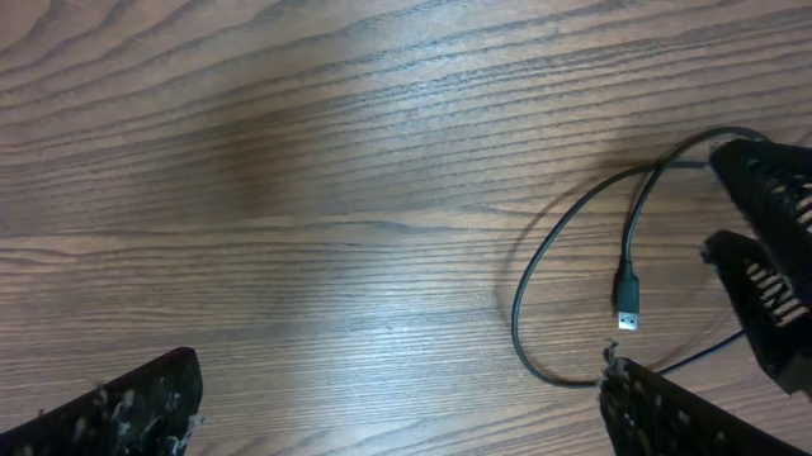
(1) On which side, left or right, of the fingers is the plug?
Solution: right
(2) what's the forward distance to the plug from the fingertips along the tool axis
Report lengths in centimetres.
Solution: 16.7
